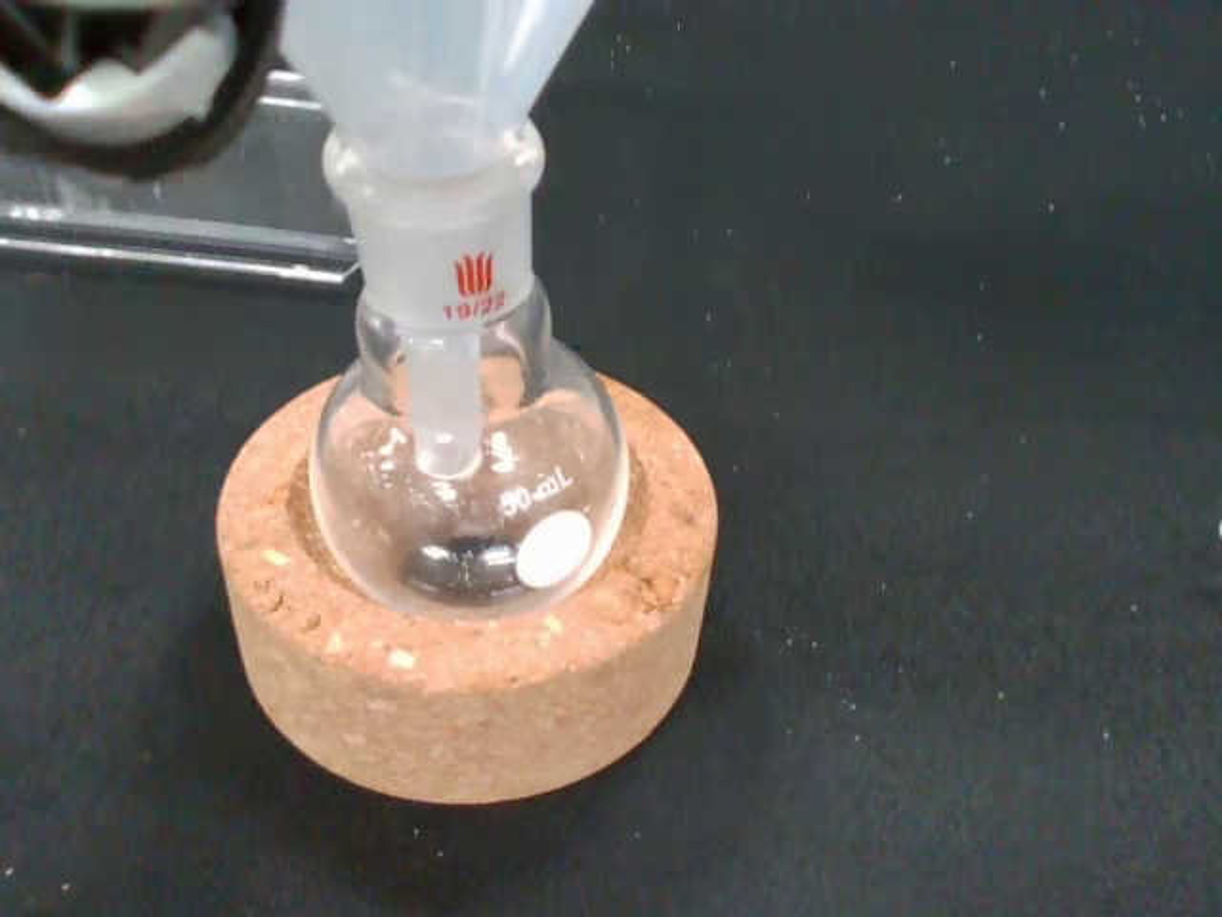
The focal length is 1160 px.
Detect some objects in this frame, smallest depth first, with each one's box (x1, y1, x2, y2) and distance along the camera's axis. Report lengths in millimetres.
translucent plastic funnel: [283, 0, 592, 178], 130 mm
cork ring stand: [218, 380, 718, 804], 161 mm
round-bottom glass flask: [309, 281, 628, 615], 167 mm
clear glass tray: [0, 71, 357, 287], 300 mm

